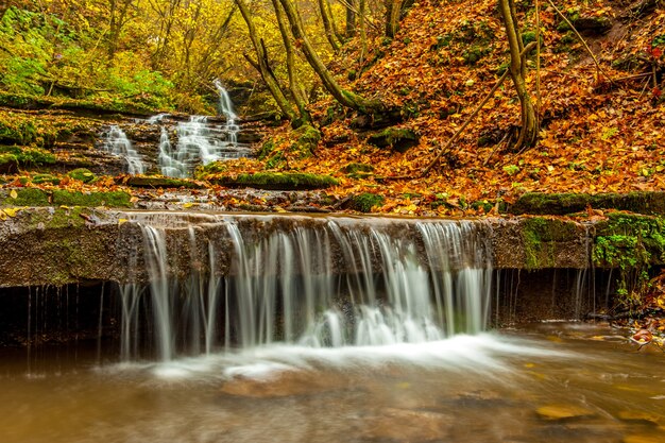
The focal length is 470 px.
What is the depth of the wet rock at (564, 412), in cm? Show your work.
Endpoints: (536, 412), (592, 412)
True size ≈ 36.2 cm
Size in pixels = 592 − 536 = 56 px
Depth = focal length × true size / size in pixels = 470 × 36.2 / 56 = 303.8 cm
